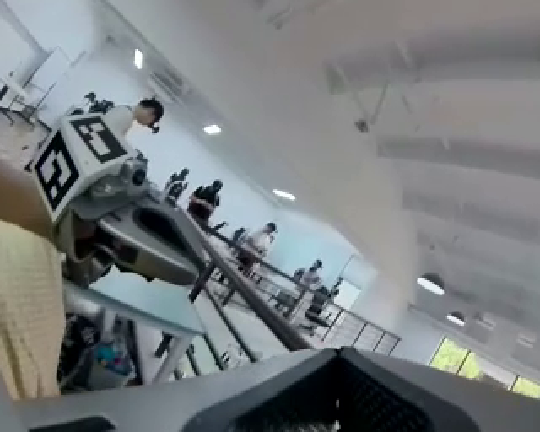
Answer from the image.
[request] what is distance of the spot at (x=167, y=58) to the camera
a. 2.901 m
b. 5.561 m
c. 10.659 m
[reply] a
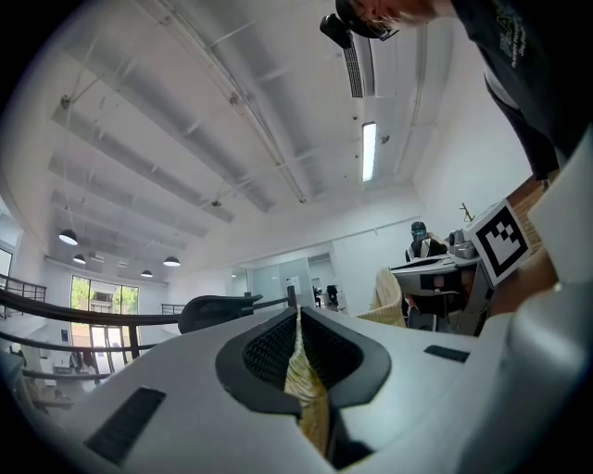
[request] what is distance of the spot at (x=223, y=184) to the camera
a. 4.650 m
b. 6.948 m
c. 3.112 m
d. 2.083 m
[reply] c
